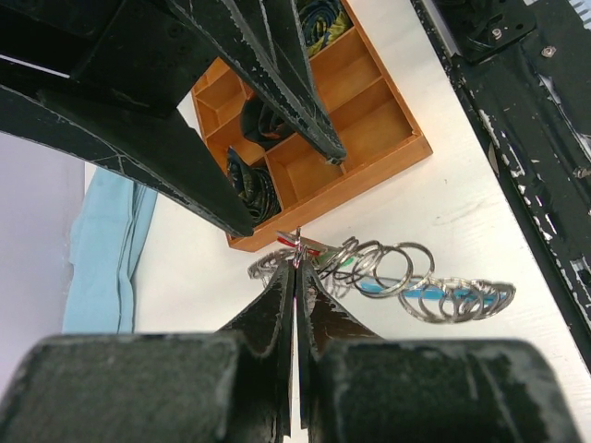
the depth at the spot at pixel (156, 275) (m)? 0.581
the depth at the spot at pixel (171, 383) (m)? 0.031
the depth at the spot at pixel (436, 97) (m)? 0.404
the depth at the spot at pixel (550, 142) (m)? 0.335
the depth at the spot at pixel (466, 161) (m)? 0.373
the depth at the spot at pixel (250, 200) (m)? 0.424
